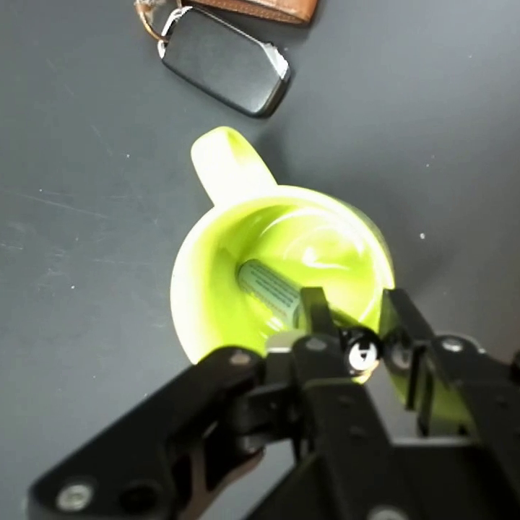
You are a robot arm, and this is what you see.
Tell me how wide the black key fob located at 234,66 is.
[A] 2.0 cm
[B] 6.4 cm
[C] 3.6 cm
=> C
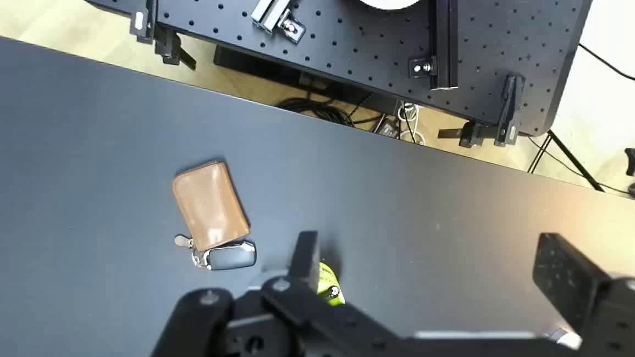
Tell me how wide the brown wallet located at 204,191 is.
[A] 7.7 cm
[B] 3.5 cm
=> A
